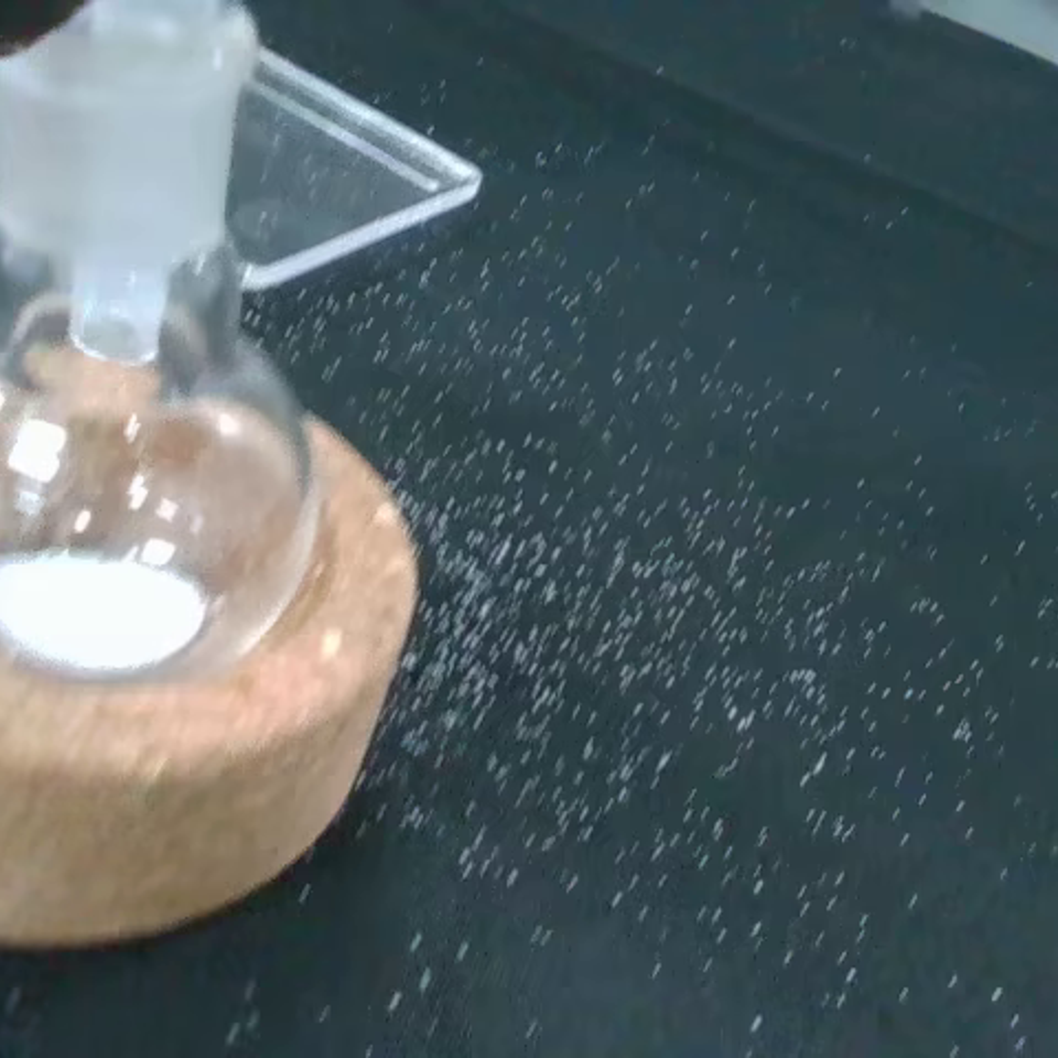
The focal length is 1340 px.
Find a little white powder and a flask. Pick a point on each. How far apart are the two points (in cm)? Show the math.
Little white powder: at (93, 611), depth ≈ 15.0 cm
Flask: at (111, 494), depth ≈ 15.1 cm
Difference in the image plane ≈ 1.3 cm
Depth difference = 15.1 − 15.0 = 0.1 cm
Distance = √(difference in the image plane² + depth difference²) = √(1.3² + 0.1²) = 1.3 cm
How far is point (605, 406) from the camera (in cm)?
28.7
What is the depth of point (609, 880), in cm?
18.7
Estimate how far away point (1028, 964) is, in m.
0.202
